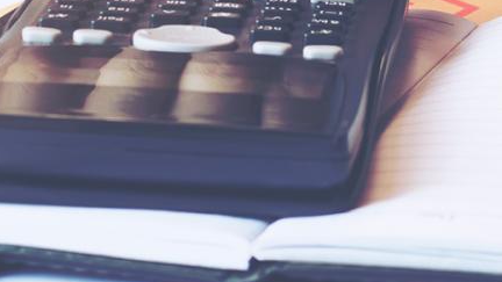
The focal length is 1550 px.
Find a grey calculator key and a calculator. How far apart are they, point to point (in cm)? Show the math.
Grey calculator key: at (181, 38), depth ≈ 31.7 cm
Calculator: at (178, 86), depth ≈ 29.4 cm
Offset across the image ≈ 1.0 cm
Depth offset = 31.7 − 29.4 = 2.3 cm
Straight-line distance = √(offset across the image² + depth offset²) = √(1.0² + 2.3²) = 2.5 cm
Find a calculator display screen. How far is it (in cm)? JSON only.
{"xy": [155, 87], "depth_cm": 29.4}
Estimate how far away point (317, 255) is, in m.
0.269
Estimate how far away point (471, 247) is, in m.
0.265
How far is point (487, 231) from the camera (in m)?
0.266
